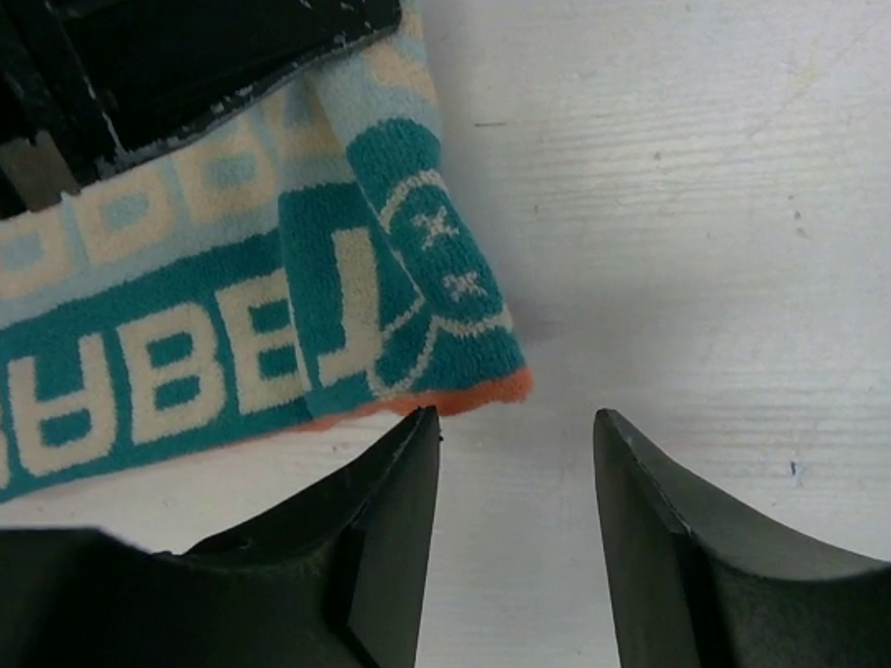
| fingertips to the towel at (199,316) along approach axis | 2.7 in |
| TCP lateral offset to the towel | 4.4 in to the left |
